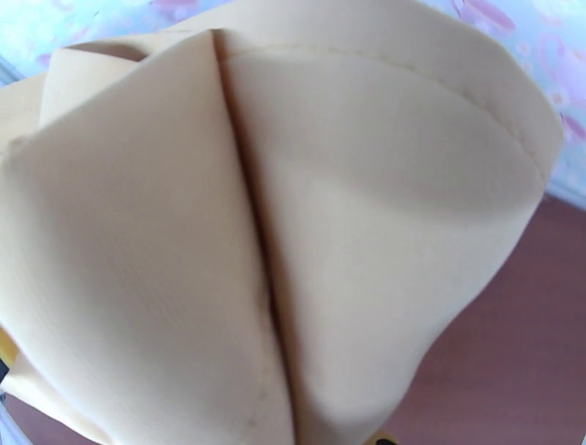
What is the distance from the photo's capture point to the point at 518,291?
11.16 inches

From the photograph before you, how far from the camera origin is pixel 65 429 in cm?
34.0

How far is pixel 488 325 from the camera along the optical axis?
0.28m

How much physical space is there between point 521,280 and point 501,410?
0.531 ft

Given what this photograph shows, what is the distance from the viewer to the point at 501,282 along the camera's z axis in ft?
0.96

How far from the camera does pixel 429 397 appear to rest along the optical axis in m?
0.28

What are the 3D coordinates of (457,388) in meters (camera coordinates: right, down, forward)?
(0.192, 0.163, 0.272)

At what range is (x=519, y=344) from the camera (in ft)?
0.87

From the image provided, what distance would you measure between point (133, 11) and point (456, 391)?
1.978 feet

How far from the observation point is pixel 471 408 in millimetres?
261

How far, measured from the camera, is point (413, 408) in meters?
0.28

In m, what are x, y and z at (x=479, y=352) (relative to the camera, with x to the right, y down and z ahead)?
(0.220, 0.124, 0.277)

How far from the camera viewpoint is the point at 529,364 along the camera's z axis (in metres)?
0.26

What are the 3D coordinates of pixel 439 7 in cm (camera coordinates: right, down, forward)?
(14.0, -21.3, 18.2)
